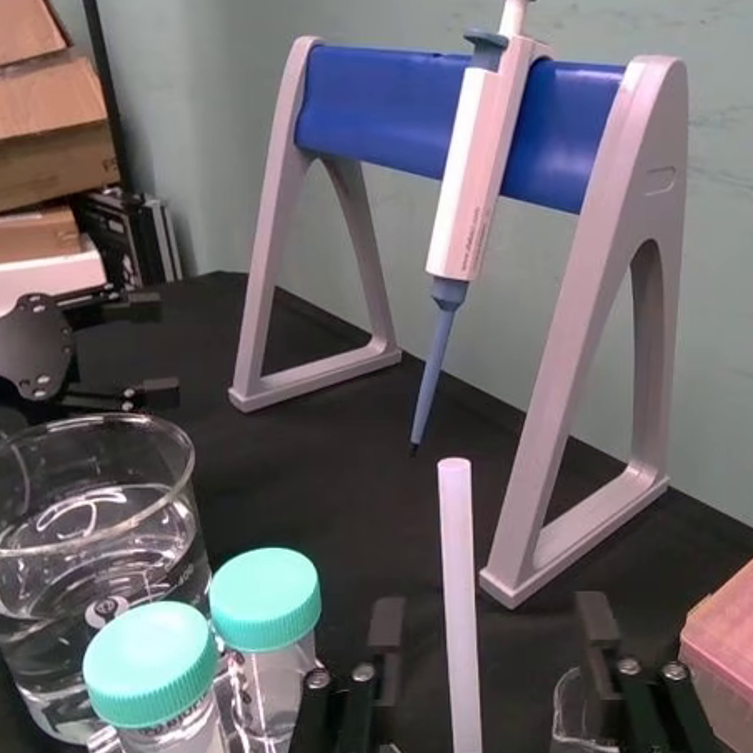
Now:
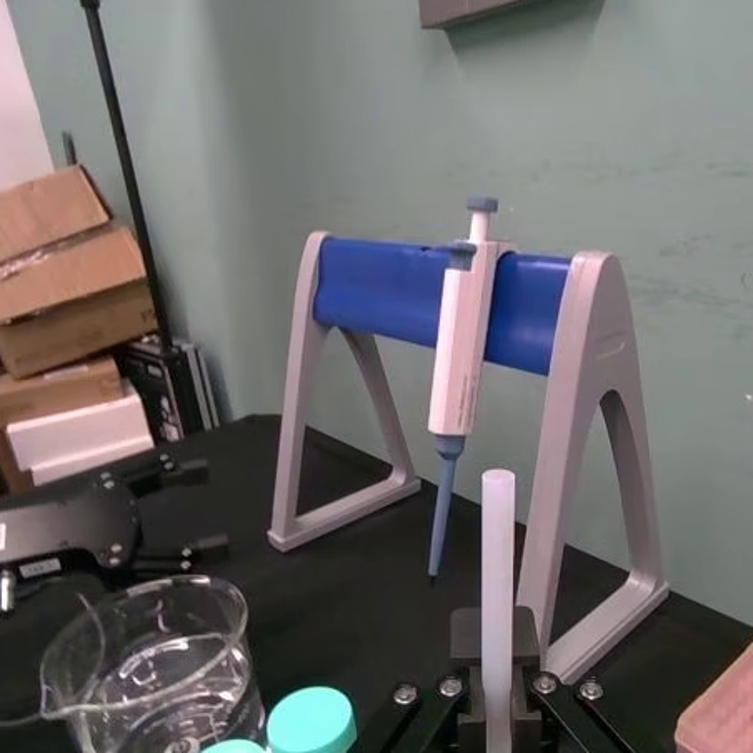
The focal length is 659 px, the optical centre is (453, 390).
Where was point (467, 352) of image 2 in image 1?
[482, 176]
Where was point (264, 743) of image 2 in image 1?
[205, 609]
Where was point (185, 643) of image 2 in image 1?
[120, 494]
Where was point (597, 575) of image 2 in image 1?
[591, 465]
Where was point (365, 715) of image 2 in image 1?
[331, 593]
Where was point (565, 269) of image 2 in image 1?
[617, 78]
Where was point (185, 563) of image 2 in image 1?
[127, 405]
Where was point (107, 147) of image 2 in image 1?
out of view
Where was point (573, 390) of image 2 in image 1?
[612, 229]
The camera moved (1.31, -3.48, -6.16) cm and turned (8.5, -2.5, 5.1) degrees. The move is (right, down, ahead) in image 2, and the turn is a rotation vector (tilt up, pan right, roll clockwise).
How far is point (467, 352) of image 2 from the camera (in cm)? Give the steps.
Same point in image 1: (482, 176)
Lens distortion: small
Corrected for the turn = (482, 176) rotated by (-8.5, 2.5, -5.1) degrees = (495, 276)
Parallax in y = 276 - 352 = -76 px
Pixels from centre = 276 - 390 = -114 px
Depth = (focal length · move down - pixels from centre · move ahead) / parallax = (659 · (-3.48) - (-114) · (-6.16)) / (-76) = (-2293.32 - 702.24) / (-76) = -2995.56 / (-76) = 39.4 cm
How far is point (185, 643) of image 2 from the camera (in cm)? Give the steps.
Same point in image 1: (120, 494)
Lens distortion: small
Corrected for the turn = (120, 494) rotated by (-8.5, 2.5, -5.1) degrees = (158, 623)
Parallax in x = 158 - 185 = -27 px
Pixels from centre = 158 - 453 = -295 px
Depth = (focal length · move right - pixels from centre · move ahead) / parallax = (659 · 1.31 - (-295) · (-6.16)) / (-27) = (863.29 - 1817.2) / (-27) = -953.91 / (-27) = 35.3 cm
